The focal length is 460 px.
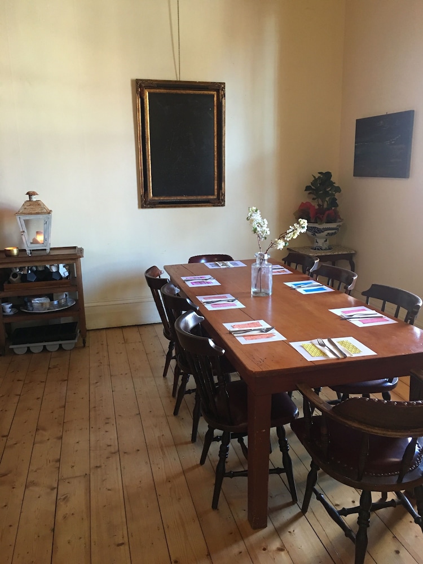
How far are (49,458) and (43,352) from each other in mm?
1579

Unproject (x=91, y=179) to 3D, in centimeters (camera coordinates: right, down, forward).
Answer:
(-106, -91, 411)

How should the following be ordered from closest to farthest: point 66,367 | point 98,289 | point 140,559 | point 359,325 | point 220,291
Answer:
1. point 140,559
2. point 359,325
3. point 220,291
4. point 66,367
5. point 98,289

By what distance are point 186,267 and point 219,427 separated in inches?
67.2

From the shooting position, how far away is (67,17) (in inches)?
150

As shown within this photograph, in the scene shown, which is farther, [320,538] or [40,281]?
[40,281]

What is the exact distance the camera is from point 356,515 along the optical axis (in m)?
2.01

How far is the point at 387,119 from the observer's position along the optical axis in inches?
153

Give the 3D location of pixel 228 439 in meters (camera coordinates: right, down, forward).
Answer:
(0.07, 0.70, 2.05)

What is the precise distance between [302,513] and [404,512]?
17.4 inches

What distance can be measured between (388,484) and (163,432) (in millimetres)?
1383

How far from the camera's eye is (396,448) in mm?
1737

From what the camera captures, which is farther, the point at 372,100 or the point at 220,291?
the point at 372,100

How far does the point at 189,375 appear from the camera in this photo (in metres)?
3.00

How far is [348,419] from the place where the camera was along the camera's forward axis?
1.52m

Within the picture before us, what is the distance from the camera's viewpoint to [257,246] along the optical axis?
4.57 metres

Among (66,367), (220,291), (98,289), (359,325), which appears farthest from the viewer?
(98,289)

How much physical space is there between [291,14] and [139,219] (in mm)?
2376

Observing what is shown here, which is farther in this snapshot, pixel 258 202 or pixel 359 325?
pixel 258 202

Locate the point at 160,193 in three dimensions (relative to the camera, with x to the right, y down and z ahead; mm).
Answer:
(-472, -817, 4293)

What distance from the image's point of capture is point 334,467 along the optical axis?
1665 mm

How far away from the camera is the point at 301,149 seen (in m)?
4.61

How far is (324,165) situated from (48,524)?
3965 mm
